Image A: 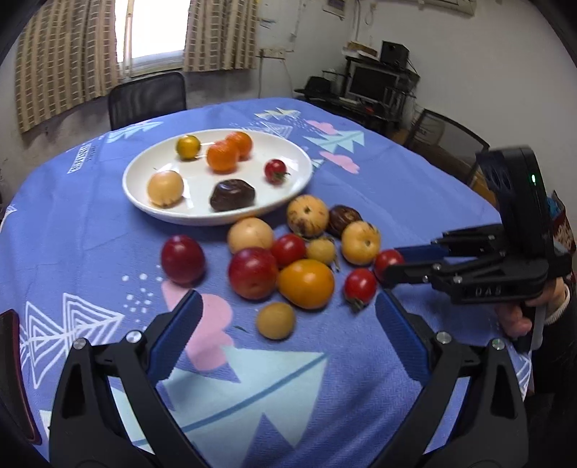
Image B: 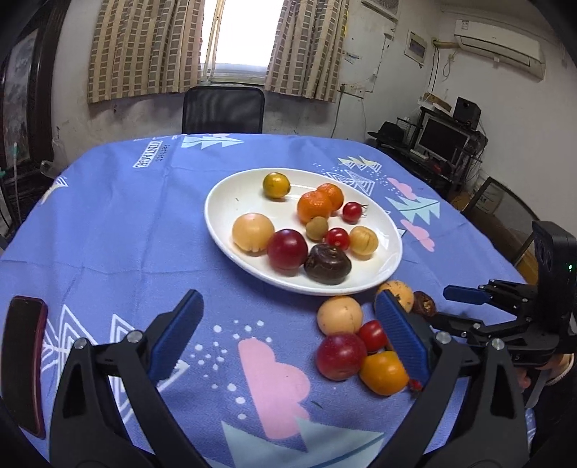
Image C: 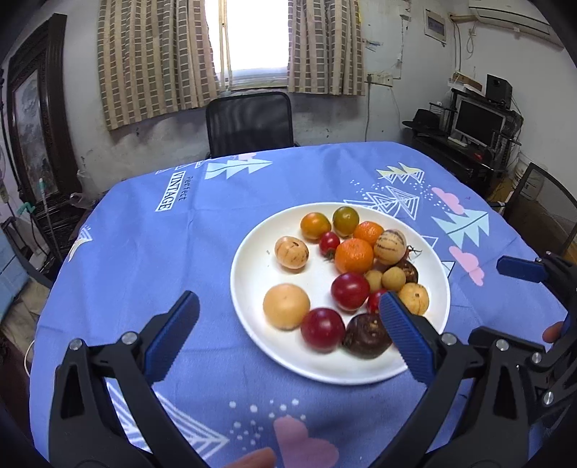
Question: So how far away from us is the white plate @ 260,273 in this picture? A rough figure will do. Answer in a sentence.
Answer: The scene depth at the white plate @ 260,273 is 259 mm.

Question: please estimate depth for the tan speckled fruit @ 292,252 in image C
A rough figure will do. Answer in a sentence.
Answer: Along the camera's viewing axis, the tan speckled fruit @ 292,252 in image C is 251 mm out.

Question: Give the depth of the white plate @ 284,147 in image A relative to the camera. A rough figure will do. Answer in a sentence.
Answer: The distance from the camera to the white plate @ 284,147 in image A comes out to 338 mm.

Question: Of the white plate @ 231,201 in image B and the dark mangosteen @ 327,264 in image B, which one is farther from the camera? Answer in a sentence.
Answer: Of the pair the dark mangosteen @ 327,264 in image B and the white plate @ 231,201 in image B, the one farther out is the white plate.

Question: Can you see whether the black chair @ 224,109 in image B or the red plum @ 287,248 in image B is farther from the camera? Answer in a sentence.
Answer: Between the black chair @ 224,109 in image B and the red plum @ 287,248 in image B, the object deeper in the scene is the black chair.

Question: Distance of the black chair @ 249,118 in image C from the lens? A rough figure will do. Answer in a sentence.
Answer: The distance from the camera to the black chair @ 249,118 in image C is 984 mm.

